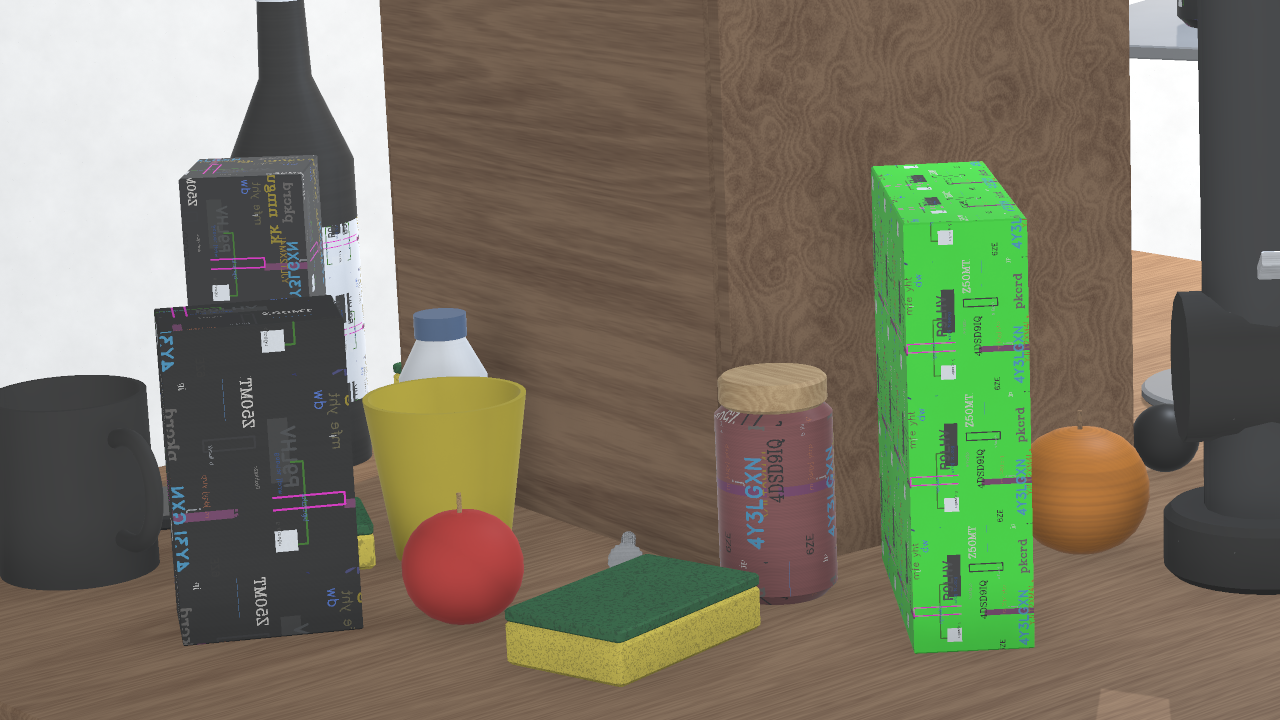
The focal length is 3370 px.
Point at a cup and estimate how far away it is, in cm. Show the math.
Location: (445, 447)
Edges: (379, 475), (520, 444)
Size in pixels = √((520 - 379)² + (475 - 444)²) = 144 px
Physical size ≈ 7.8 cm
Distance from the camera = focal length × physical size / size in pixels = 3370 × 7.8 / 144 = 182.5 cm
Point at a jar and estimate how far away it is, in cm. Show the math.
Location: (777, 479)
Edges: (771, 363), (779, 604)
Size in pixels = √((779 - 771)² + (604 - 363)²) = 241 px
Physical size ≈ 12.4 cm
Distance from the camera = focal length × physical size / size in pixels = 3370 × 12.4 / 241 = 173.4 cm
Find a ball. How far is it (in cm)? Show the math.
Location: (1161, 440)
Edges: (1143, 411), (1181, 467)
Size in pixels = √((1181 - 1143)² + (467 - 411)²) = 68 px
Physical size ≈ 3.9 cm
Distance from the camera = focal length × physical size / size in pixels = 3370 × 3.9 / 68 = 193.3 cm
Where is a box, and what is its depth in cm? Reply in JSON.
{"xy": [954, 405], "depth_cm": 162.3}
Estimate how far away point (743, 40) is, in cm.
173.2
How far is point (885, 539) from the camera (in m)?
1.785
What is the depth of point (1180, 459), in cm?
194.7
